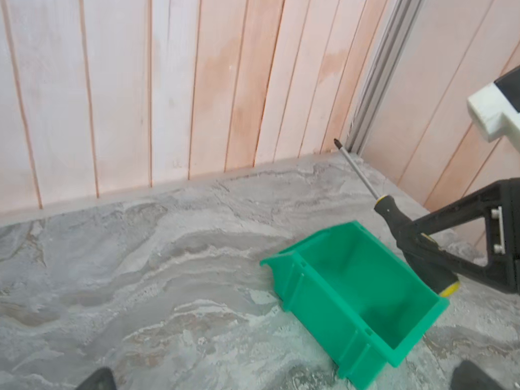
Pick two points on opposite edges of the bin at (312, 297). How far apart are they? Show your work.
Physical size ≈ 13.0 cm
Edge pixels: (312, 335), (386, 246)
Size in the image = √((386 - 312)² + (335 - 246)²) = 116 px
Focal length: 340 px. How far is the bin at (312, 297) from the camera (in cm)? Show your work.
Distance from the camera = focal length · physical size / size in the image = 340 · 13.0 / 116 = 38.1 cm
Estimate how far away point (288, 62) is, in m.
0.557
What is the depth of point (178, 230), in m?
0.447
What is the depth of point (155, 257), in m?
0.407
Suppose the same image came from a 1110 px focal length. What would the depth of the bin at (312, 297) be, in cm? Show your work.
Distance from the camera = focal length · physical size / size in the image = 1110 · 13.0 / 116 = 124.4 cm
